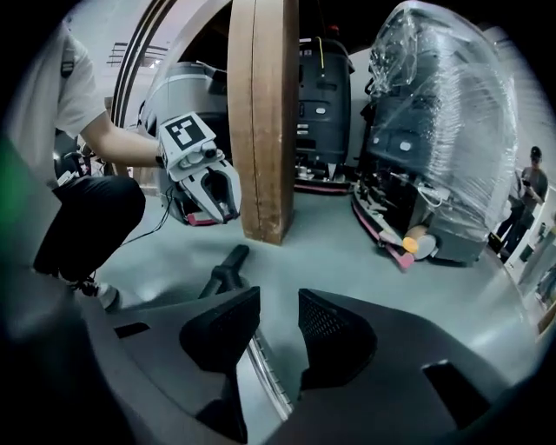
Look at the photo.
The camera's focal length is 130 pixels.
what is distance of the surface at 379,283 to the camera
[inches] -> The distance between the lens and the surface at 379,283 is 13.2 in.
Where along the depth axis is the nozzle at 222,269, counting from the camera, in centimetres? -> The depth of the nozzle at 222,269 is 33.0 cm.
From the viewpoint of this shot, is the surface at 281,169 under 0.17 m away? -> No.
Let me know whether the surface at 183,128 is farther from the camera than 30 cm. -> No.
